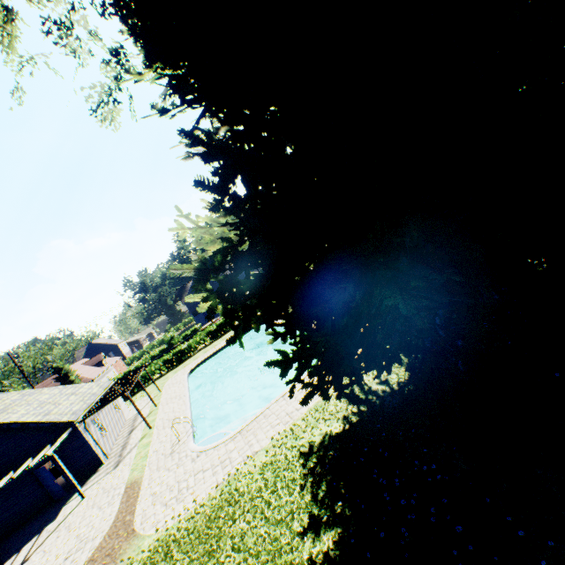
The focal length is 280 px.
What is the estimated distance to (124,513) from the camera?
1164 cm

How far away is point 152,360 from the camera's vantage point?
51.0m

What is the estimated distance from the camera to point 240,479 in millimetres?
9445

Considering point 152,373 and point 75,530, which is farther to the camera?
point 152,373

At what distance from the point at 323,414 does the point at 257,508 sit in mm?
3575

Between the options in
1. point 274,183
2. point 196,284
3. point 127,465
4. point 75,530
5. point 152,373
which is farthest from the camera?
point 152,373

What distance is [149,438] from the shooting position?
709 inches

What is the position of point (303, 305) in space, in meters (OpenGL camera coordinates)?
(0.49, -0.55, -6.69)

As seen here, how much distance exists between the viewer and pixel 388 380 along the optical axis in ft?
32.7

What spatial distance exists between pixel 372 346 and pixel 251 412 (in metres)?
13.9

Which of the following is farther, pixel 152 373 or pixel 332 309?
pixel 152 373

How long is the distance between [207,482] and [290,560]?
5369 millimetres

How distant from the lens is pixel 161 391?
28469 mm

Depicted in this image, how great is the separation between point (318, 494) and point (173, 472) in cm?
816

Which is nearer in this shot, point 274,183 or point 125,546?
point 274,183

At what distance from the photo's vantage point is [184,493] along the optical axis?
10.6m

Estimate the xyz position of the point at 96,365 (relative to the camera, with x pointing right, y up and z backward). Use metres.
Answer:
(-40.29, -18.09, -61.25)

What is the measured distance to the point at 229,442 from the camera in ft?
39.7

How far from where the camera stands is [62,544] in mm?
12094

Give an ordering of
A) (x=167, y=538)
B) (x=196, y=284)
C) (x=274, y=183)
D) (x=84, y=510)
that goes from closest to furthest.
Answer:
(x=274, y=183), (x=196, y=284), (x=167, y=538), (x=84, y=510)

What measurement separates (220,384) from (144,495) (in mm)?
18101

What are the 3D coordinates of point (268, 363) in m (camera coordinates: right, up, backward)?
(-0.29, -1.74, -6.08)

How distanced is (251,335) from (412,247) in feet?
95.9
